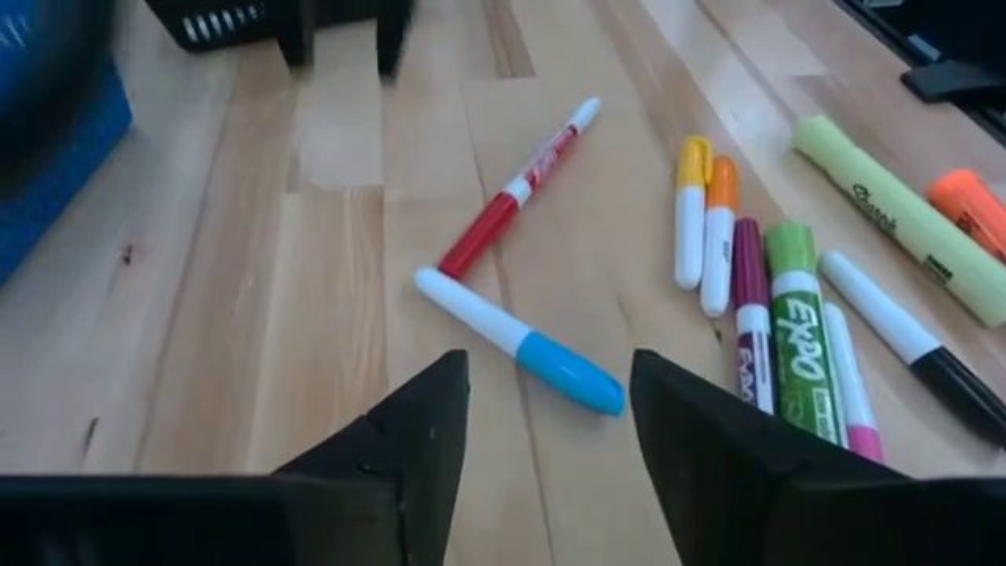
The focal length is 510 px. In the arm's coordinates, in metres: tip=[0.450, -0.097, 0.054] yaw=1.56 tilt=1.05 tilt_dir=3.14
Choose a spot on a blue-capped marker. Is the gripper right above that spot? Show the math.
Blue-capped marker: at (519, 340)
Going straight down, the gripper lands at: (544, 478)
Gap right in the image ≈ -0.006 m
Gap up in the image ≈ 0.041 m
Image right, in the arm's axes = (cos(yaw), sin(yaw)) = (cos(1.56), sin(1.56)) = (0.011, 1.000)
Image up, in the arm's axes = (-sin(yaw), cos(yaw)) = (-1.000, 0.011)
Move = gap right · image right + gap up · image up = -0.006 · (0.011, 1.000) + 0.041 · (-1.000, 0.011) = (-0.041, -0.006) m
Target = tip + move = (0.450, -0.097) + (-0.041, -0.006) = (0.409, -0.103) m
Distance to move = √((-0.041)² + (-0.006)²) = 0.041 m
Lined up (within 0.02 m)? 0.041 ≥ 0.02, so no
